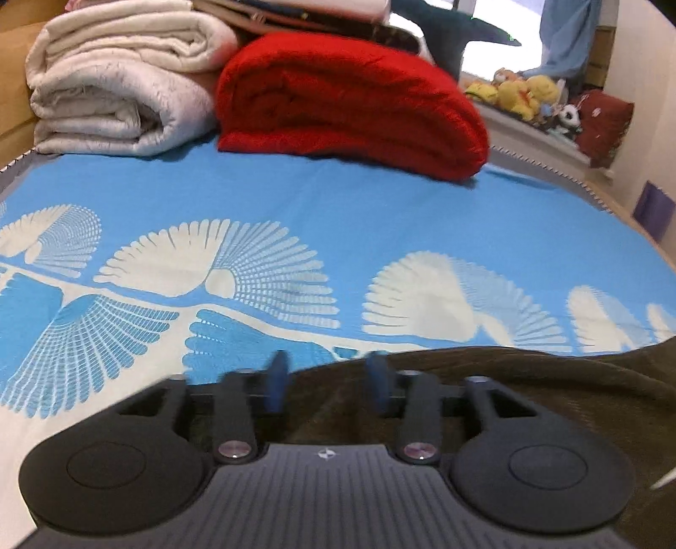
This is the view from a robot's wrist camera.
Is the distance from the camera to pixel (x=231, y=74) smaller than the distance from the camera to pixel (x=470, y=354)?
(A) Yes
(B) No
(B)
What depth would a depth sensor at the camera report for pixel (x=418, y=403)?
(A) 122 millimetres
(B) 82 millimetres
(B)
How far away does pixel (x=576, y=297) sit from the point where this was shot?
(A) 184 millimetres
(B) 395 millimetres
(B)
